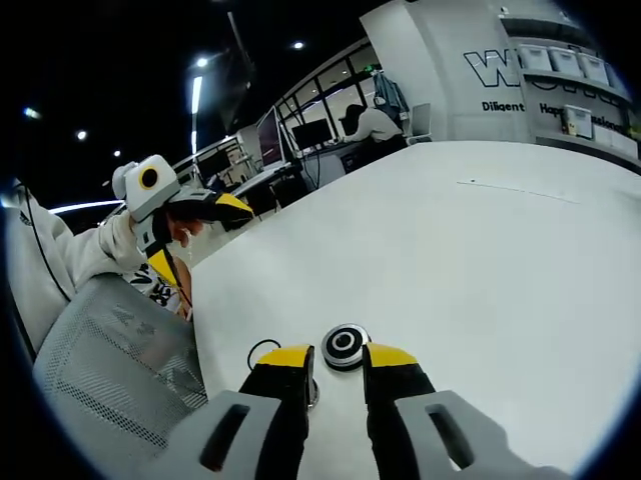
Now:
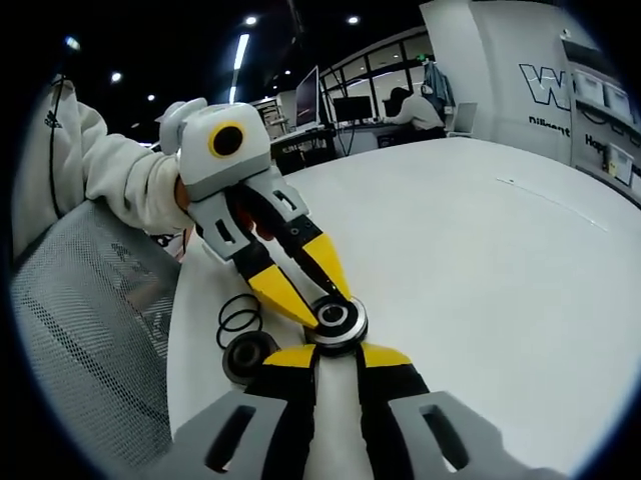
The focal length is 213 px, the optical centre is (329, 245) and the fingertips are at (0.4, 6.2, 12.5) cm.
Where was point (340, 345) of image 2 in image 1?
[349, 364]
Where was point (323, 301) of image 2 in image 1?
[334, 331]
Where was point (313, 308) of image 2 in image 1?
[327, 338]
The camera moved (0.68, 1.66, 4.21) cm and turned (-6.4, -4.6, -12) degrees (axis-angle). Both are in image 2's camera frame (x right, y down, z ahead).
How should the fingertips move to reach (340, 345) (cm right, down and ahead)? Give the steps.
Match in image 1: (349, 364)
Lens distortion: too large to triangulate
Depth by eye ~ 11.6 cm
Right of the camera ~ 0.6 cm
Down from the camera ~ 5.9 cm
Offset = (right, down, depth) - fingertips = (0.6, 5.9, 11.6) - (0.4, 6.2, 12.5) = (0.2, -0.3, -0.9) cm
Between the fingers? yes
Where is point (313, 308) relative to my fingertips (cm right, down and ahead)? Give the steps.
Match in image 1: (327, 338)
Lens distortion: too large to triangulate
Depth by eye ~ 13.4 cm
Right of the camera = (x - centre x) * depth / focal length = (313 - 329) * 13.4 / 213 = -1.0 cm
Down from the camera = (y - centre y) * depth / focal length = (308 - 245) * 13.4 / 213 = 4.0 cm
Offset = (right, down, depth) - fingertips = (-1.0, 4.0, 13.4) - (0.4, 6.2, 12.5) = (-1.4, -2.2, 0.9) cm
Between the fingers? no
